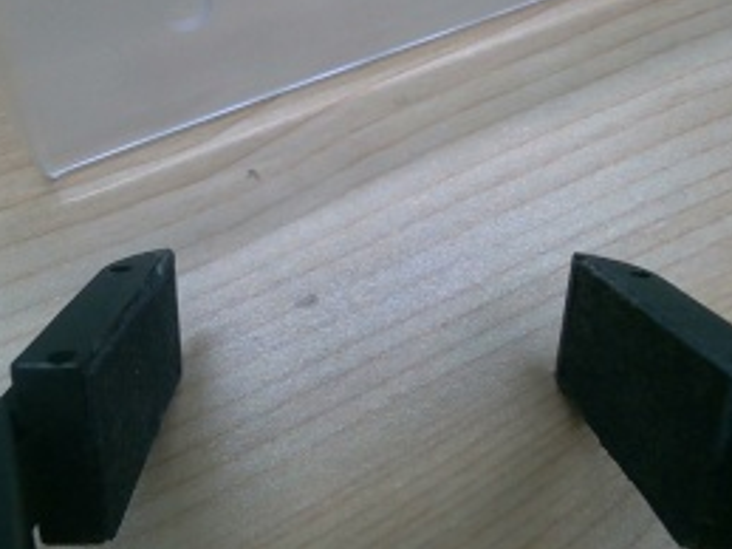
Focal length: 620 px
**Looking at this photo, what's the depth of pixel (510, 524) in metres?**
~0.10m

**Distance of pixel (600, 465) relative to pixel (719, 46) in metres?**
~0.11m

**What depth does the camera see pixel (269, 142) at in metres?**
~0.13m

**Of pixel (719, 46) and pixel (600, 465), which one is farther from the camera?**
pixel (719, 46)

**How far does pixel (481, 513) lie from the point of view of this shot in metres?**
~0.10m

**What is the true 3D distance from pixel (510, 524) to pixel (705, 52) in metres?**
~0.12m

